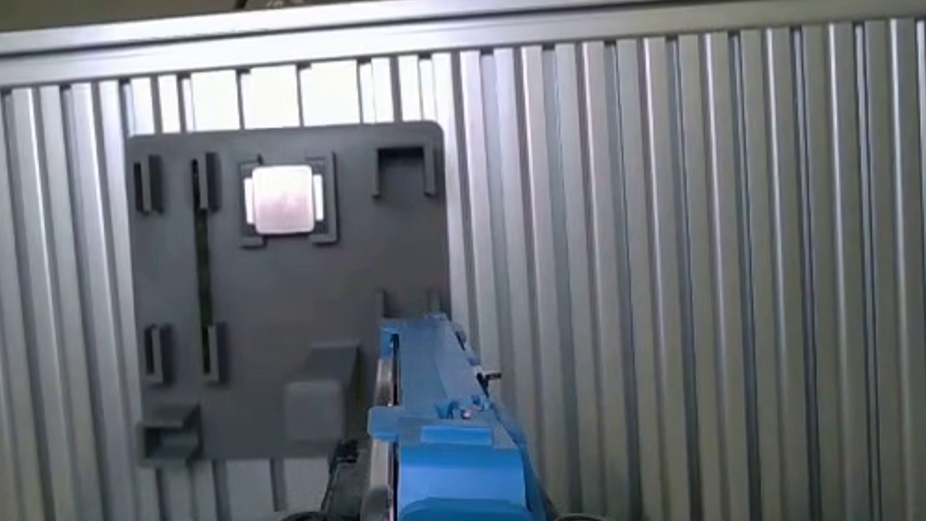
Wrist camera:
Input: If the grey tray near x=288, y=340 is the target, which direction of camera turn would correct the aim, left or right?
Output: Left
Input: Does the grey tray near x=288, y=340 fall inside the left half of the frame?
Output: Yes
